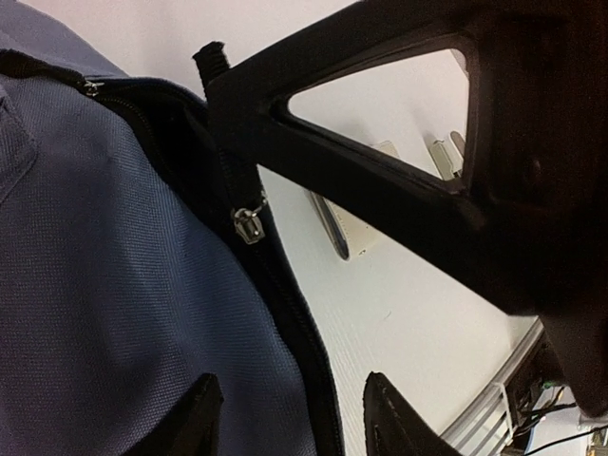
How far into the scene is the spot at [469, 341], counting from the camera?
304 millimeters

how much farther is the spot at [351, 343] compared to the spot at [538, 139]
205 millimeters

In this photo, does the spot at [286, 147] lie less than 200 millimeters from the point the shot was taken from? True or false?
true

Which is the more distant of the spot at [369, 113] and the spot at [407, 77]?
the spot at [407, 77]

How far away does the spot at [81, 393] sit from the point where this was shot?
81 millimeters

